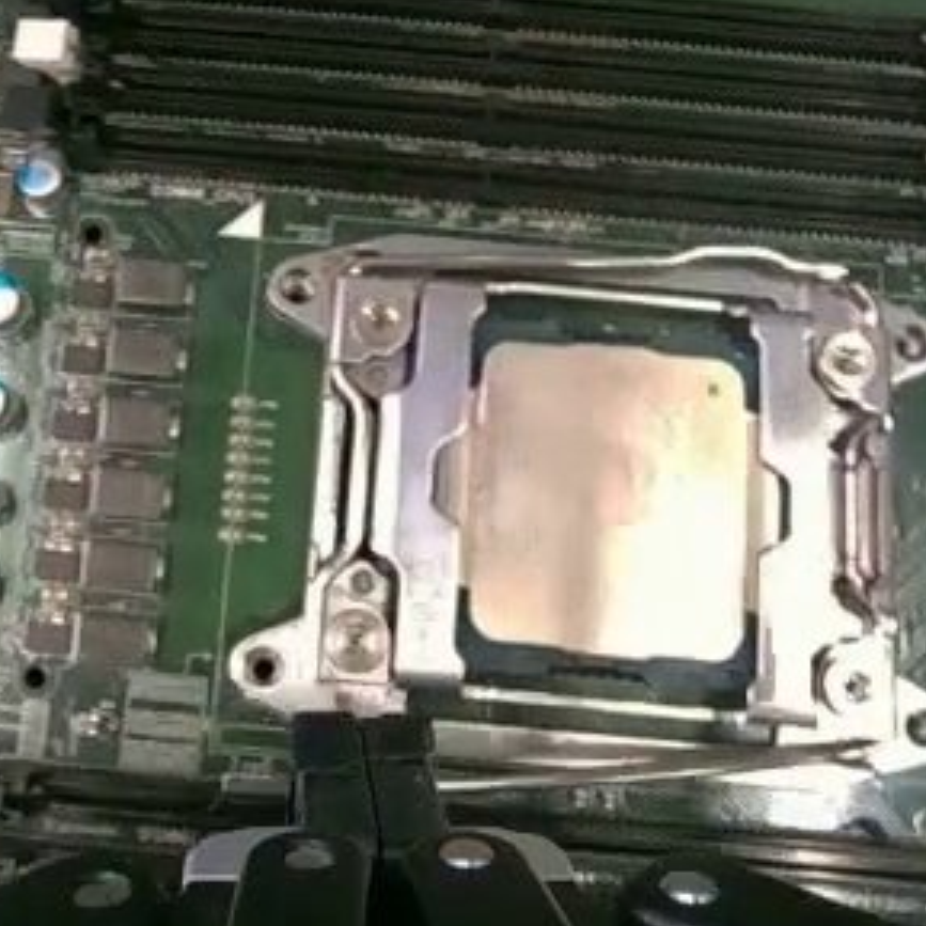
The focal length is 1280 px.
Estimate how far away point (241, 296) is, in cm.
19.4
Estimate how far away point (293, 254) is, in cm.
19.5
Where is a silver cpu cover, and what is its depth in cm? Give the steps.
Pixel: (623, 507)
Edges: (589, 731), (632, 259)
Size in the image = √((632 − 589)² + (731 − 259)²) = 474 px
Real size ≈ 6.9 cm
Depth = focal length × real size / size in the image = 1280 × 6.9 / 474 = 18.6 cm
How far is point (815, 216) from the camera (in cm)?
19.5
